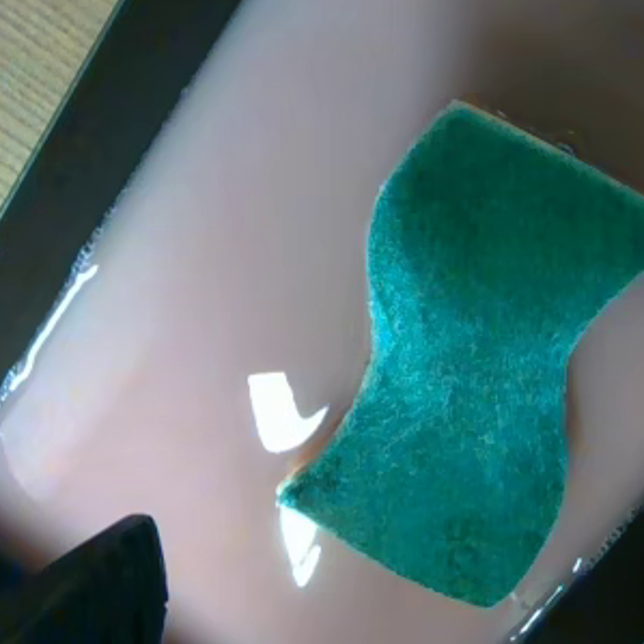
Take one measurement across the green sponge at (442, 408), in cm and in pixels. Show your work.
True size ≈ 11.5 cm
Opposite edges: (372, 558), (564, 153)
Apparent size = √((564 − 372)² + (558 − 153)²) = 448 px
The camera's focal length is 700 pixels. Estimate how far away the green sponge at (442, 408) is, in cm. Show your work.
Distance from the camera = focal length × true size ÷ apparent size = 700 × 11.5 ÷ 448 = 18.0 cm
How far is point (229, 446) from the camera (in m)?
0.209
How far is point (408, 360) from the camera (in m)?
0.174
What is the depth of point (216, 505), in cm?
21.3
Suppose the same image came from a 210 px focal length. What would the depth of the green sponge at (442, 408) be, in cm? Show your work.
Distance from the camera = focal length × true size ÷ apparent size = 210 × 11.5 ÷ 448 = 5.4 cm
